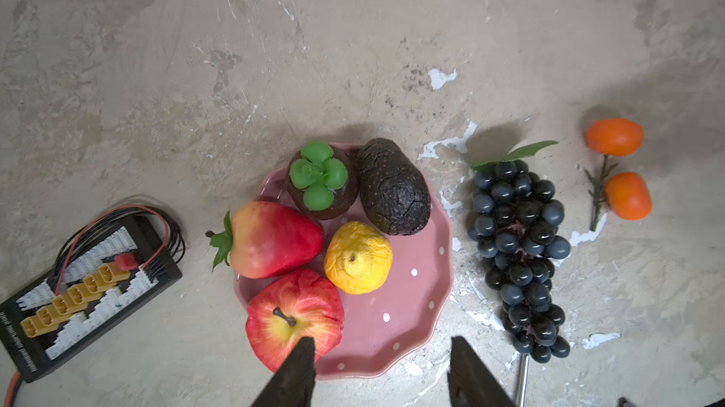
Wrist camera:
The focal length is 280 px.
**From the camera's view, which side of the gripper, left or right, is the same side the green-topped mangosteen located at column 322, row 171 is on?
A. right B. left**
B. left

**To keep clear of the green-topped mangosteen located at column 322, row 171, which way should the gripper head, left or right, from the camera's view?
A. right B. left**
A. right

